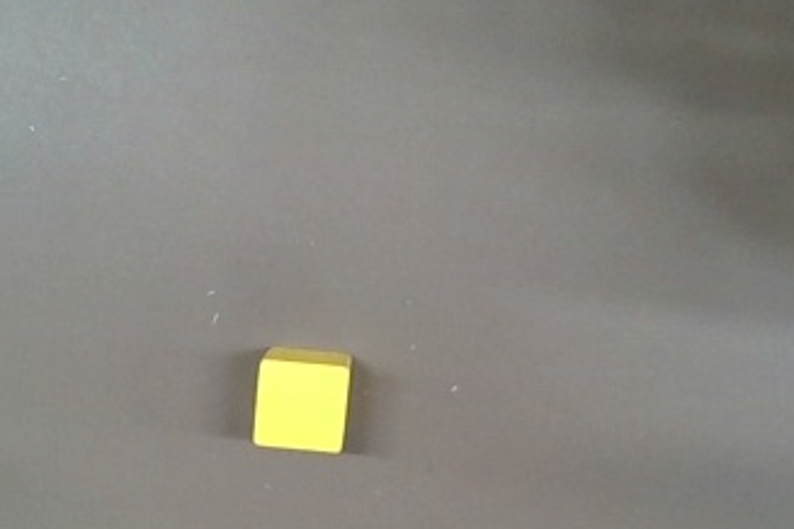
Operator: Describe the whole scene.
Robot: A single bright yellow block with slightly rounded corners sits on a plain grey surface, below and left of the centre of the view. A few tiny pale specks are scattered around it, and a soft dark shadow falls across the upper right.
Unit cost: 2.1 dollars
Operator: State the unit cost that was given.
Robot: 2.1 dollars
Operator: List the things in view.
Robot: A yellow block, a grey surface, small pale specks
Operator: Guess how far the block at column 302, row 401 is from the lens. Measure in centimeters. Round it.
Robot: 52 cm.
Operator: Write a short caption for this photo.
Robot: Yellow block on a grey surface
